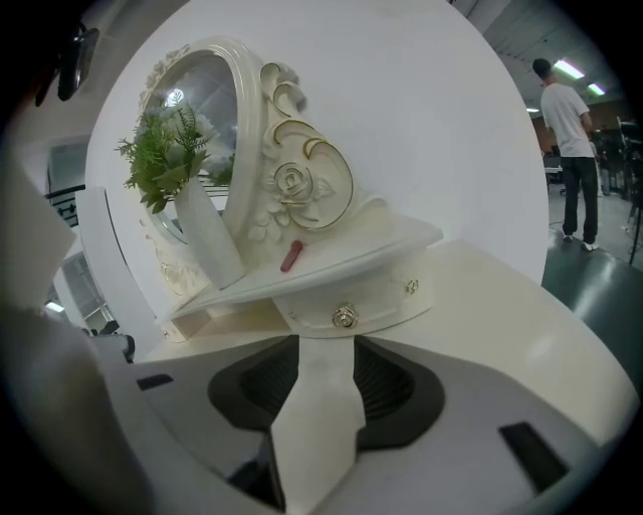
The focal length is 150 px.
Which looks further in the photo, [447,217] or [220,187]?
[220,187]

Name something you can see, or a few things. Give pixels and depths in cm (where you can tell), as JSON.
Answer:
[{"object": "curved shelf", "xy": [332, 256]}, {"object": "drawer", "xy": [374, 301], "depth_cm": 13.1}, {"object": "thin red stick", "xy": [291, 256], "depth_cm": 18.8}]

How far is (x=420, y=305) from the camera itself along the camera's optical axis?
133mm

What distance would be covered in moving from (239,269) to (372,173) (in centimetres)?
26.9

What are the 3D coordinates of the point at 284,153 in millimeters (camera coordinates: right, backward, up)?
(-60, -203, 164)

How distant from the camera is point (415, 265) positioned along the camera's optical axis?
0.401 feet

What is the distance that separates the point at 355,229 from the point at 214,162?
1.122 feet

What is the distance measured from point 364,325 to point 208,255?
0.804 feet

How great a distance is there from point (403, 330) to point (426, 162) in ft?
0.815

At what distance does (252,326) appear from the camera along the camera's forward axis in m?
0.260

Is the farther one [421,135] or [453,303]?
[421,135]

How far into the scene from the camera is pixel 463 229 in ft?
0.699

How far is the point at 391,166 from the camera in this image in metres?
0.203

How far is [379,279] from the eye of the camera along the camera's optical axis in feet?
0.406

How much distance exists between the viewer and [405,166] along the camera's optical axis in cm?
19.8

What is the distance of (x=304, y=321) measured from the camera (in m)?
0.163

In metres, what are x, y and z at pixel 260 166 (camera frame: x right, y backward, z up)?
(-0.102, -0.213, 0.150)

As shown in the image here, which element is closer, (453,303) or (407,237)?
(407,237)
